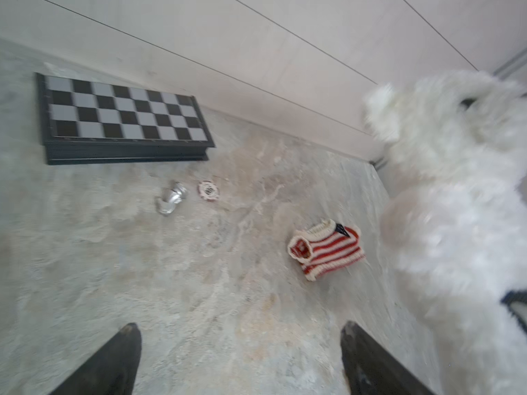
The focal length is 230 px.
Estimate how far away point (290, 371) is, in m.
0.33
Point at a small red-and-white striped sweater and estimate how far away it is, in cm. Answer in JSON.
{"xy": [326, 248], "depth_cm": 45.2}
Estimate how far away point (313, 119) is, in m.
0.66
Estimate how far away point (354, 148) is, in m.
0.79
